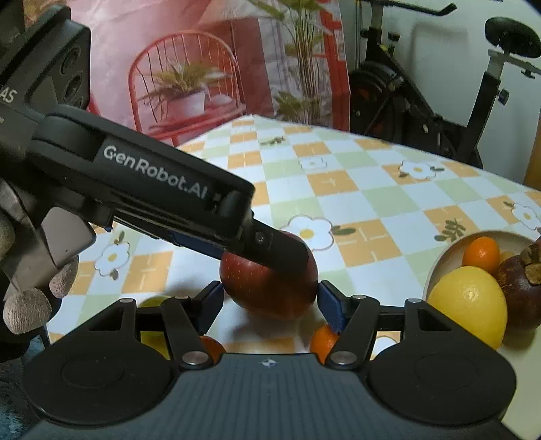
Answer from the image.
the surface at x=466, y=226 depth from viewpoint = 20.3 cm
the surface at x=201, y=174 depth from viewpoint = 6.8 cm
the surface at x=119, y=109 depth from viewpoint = 68.9 cm
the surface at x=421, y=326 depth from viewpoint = 7.4 cm
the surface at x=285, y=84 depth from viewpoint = 87.9 cm
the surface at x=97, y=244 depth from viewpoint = 28.1 cm
